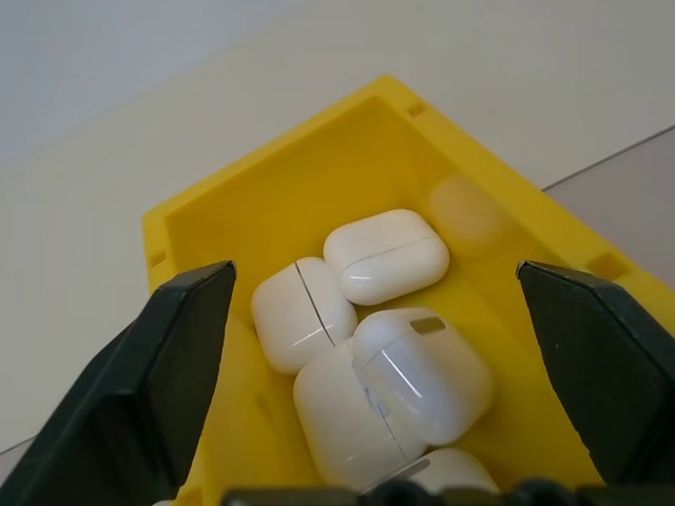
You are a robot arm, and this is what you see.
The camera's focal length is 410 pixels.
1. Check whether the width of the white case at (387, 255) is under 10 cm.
yep
